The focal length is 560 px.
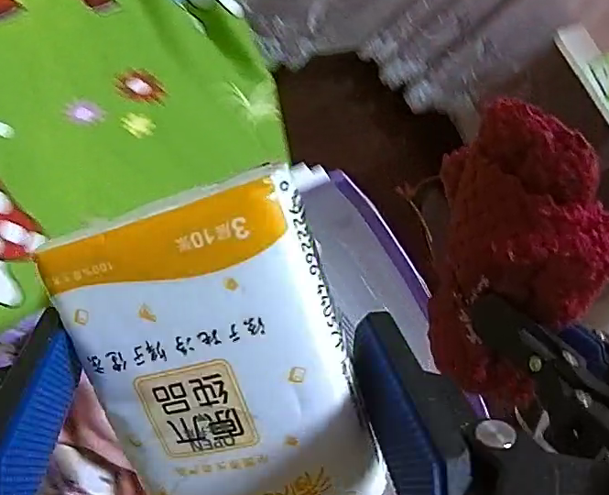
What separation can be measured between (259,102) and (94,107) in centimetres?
14.2

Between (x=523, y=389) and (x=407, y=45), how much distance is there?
1.682 meters

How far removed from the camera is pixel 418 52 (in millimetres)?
1713

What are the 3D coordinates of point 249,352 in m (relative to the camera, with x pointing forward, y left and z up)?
(0.100, 0.009, -0.019)

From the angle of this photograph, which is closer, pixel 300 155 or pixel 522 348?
pixel 522 348

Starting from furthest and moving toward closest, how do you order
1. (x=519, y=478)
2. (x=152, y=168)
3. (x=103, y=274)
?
(x=152, y=168), (x=103, y=274), (x=519, y=478)

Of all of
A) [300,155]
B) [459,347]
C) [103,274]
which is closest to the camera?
[103,274]

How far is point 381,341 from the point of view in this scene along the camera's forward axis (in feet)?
0.351

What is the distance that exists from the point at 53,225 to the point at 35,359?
197 mm

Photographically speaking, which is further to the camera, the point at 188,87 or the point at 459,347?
the point at 188,87

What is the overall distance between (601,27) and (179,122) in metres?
1.666

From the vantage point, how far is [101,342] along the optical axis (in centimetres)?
10.0

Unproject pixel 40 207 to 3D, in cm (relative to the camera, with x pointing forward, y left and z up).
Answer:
(26.6, 13.4, 1.8)

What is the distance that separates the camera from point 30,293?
24.4cm

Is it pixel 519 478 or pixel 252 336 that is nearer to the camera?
pixel 519 478

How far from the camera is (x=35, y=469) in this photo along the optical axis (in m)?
0.083

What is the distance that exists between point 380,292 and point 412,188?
132.0cm

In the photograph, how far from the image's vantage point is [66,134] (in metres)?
0.295

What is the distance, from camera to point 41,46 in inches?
12.09

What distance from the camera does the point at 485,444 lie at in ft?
0.261

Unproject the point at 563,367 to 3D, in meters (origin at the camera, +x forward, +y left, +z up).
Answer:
(0.178, -0.090, -0.043)

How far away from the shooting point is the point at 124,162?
31.4cm
